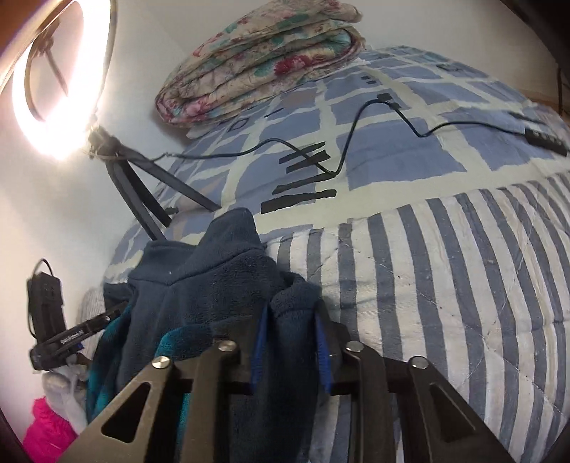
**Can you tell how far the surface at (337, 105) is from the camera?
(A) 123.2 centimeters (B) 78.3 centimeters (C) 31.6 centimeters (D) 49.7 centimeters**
(C)

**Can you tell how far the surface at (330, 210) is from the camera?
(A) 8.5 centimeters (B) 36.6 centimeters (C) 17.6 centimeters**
(C)

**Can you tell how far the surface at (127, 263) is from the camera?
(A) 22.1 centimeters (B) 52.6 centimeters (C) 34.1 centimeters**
(C)

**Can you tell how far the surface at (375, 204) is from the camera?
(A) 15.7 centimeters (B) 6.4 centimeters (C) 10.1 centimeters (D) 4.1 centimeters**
(A)

